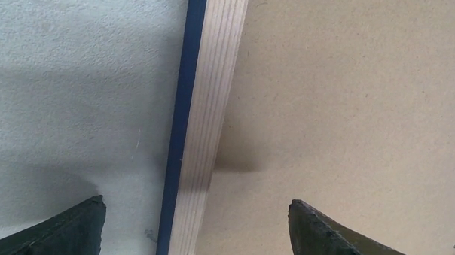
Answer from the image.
fingertip-to-board @ 357,81 distance (millimetres) = 106
